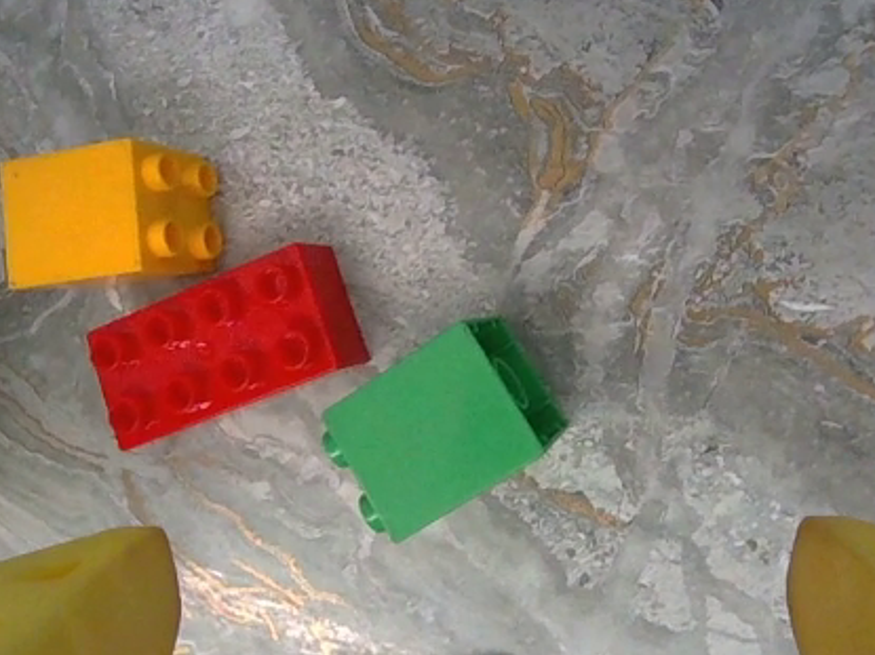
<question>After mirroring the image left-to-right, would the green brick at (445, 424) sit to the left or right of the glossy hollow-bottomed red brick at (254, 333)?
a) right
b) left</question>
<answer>b)</answer>
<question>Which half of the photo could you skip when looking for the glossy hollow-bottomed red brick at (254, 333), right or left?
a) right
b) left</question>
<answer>a)</answer>
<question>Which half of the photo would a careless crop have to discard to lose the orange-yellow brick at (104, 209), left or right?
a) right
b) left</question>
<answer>b)</answer>
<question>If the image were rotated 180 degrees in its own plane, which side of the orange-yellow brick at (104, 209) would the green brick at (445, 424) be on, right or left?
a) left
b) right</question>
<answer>a)</answer>
